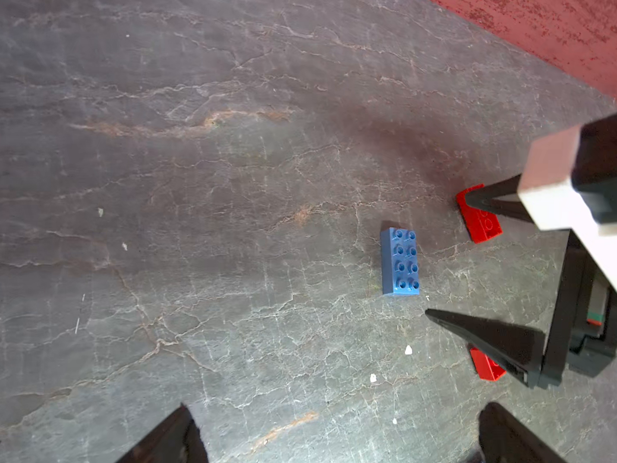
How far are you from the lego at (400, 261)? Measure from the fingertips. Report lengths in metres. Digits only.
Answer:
0.210
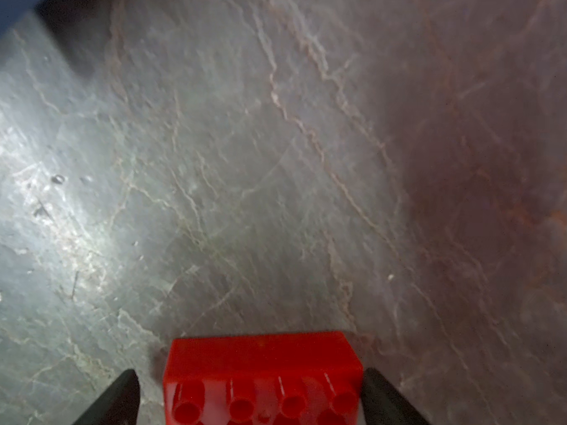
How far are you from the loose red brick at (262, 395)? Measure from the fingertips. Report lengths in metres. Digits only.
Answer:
0.007
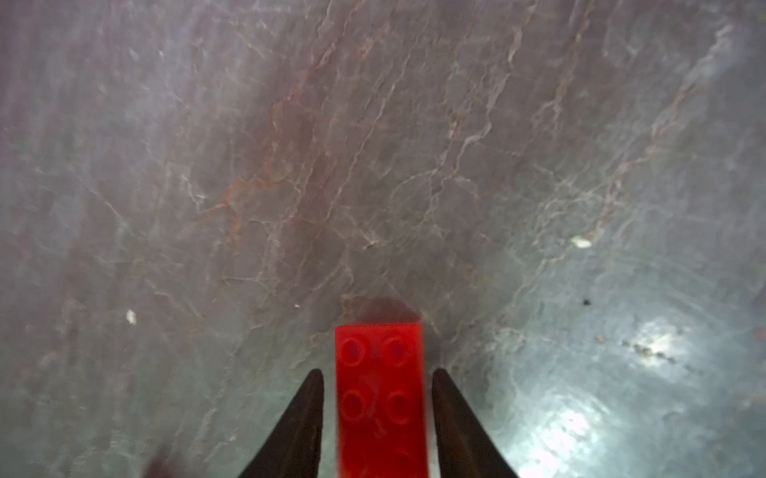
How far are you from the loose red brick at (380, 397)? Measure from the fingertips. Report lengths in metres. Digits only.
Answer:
0.004
